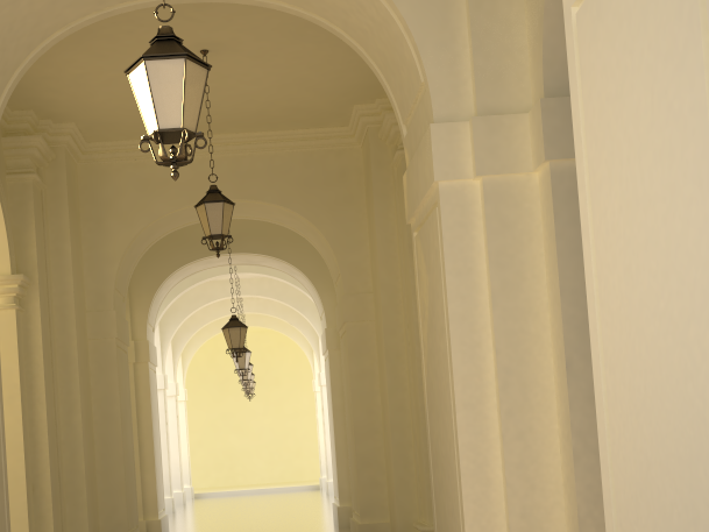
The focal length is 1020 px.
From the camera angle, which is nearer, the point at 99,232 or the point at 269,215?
the point at 99,232

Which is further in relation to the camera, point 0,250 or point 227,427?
point 227,427

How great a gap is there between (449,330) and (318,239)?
944 centimetres

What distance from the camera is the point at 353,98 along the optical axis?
1505 cm

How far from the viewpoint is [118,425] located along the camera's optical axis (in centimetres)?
1540

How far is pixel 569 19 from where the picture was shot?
452 centimetres

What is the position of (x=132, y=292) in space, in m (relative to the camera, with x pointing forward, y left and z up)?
(20.26, 4.44, -0.53)

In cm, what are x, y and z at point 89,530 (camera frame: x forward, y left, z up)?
(1417, 383, -379)

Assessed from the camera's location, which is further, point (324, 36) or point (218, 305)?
point (218, 305)

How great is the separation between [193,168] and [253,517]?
11110mm

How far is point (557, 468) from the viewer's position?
7.26 m

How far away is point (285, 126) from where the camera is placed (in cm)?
1603

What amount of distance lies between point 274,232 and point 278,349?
22.2 meters

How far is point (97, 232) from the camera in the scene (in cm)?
1590

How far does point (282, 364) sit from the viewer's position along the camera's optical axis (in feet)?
139

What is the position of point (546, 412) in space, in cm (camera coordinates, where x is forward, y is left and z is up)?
(732, -137, -105)

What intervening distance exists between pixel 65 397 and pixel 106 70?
464 centimetres

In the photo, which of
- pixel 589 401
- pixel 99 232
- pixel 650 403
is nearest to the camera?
pixel 650 403

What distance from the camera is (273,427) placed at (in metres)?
41.9

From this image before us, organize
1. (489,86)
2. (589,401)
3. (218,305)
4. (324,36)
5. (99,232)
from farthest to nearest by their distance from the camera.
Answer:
1. (218,305)
2. (99,232)
3. (324,36)
4. (489,86)
5. (589,401)

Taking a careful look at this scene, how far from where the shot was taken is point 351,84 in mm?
14473

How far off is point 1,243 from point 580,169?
10.7 metres

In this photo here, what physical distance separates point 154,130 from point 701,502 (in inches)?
144
